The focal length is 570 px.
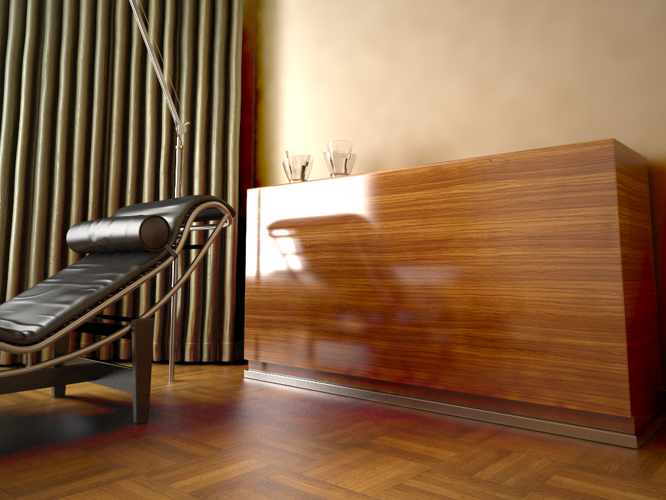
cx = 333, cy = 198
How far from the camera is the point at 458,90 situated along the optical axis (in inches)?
102

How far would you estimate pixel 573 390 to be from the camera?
1.74 meters

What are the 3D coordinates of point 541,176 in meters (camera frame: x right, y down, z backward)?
(0.68, -0.07, -1.86)

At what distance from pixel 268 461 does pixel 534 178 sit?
3.87 feet

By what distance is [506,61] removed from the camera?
2.46 metres

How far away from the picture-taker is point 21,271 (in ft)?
10.1

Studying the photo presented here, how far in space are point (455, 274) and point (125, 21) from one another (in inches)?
96.5

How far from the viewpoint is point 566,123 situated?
7.44ft

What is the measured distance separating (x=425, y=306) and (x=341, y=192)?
0.61 meters

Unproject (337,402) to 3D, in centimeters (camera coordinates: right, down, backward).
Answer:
(2, 78, -221)

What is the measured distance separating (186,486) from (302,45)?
2489 millimetres

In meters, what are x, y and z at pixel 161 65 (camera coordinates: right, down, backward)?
(-1.01, -0.78, -3.37)

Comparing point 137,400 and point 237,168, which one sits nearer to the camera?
point 137,400

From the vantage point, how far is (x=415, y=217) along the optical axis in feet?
7.10

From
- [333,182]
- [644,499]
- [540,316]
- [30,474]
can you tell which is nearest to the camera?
[644,499]

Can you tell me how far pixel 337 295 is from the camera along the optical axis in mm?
2374

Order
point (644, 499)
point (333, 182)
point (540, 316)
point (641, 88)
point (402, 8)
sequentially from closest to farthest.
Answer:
point (644, 499) < point (540, 316) < point (641, 88) < point (333, 182) < point (402, 8)

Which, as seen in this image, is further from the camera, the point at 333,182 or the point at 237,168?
the point at 237,168

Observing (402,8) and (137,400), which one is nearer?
(137,400)

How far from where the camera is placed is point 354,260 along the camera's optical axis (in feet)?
7.66

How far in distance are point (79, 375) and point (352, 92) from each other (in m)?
1.83

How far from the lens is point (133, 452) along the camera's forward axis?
1.60m

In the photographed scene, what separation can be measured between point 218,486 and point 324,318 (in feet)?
3.63
